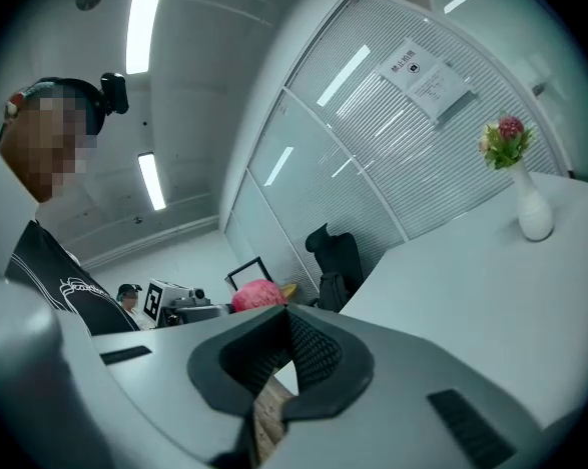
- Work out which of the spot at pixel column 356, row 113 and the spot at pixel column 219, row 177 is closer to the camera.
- The spot at pixel column 356, row 113
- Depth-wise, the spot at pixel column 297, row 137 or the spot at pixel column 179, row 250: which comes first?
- The spot at pixel column 297, row 137
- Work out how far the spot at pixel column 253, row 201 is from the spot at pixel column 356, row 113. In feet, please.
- Approx. 5.7 ft
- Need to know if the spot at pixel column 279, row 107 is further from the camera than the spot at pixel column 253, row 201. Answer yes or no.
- No
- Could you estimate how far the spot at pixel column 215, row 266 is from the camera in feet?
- Approx. 11.5 ft
